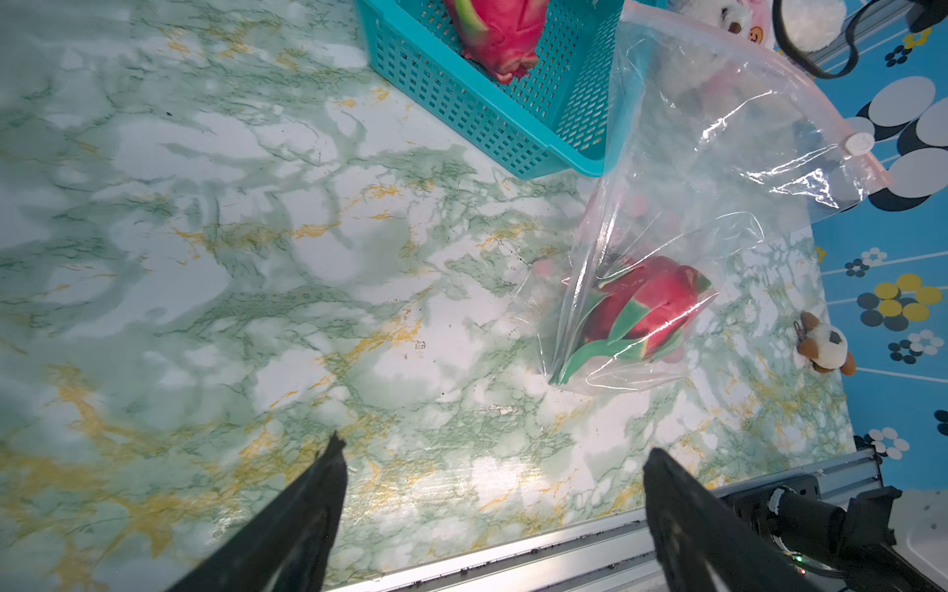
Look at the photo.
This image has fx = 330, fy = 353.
Distance the end effector must still advance to draw level with the pink dragon fruit at (498, 27)? Give it in mm.
about 310 mm
What's the planar correction from the current tool axis to the pink dragon fruit at (498, 27)? Give it in mm.
8 mm right and 144 mm up
